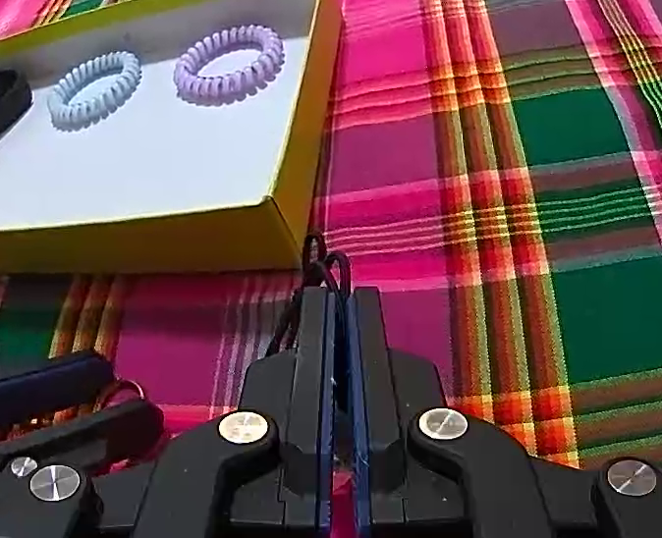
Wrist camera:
the point at (467, 478) further from lens than the point at (643, 194)
Answer yes or no.
no
the point at (242, 53) further from lens than the point at (169, 251)
Answer yes or no.
yes
the point at (97, 169) further from lens than the point at (398, 312)
Answer yes or no.
yes
What's the camera depth reading for the point at (43, 257)? Answer in a sentence.
The camera is 8.3 inches from the point at (43, 257).
Any idea how far the point at (398, 312) is from the point at (643, 194)? Tell me briefly.
Best guess: 3.5 inches.
how far is the point at (242, 53) from the point at (467, 478) in real life
Tell me briefly.
Best guess: 9.9 inches.
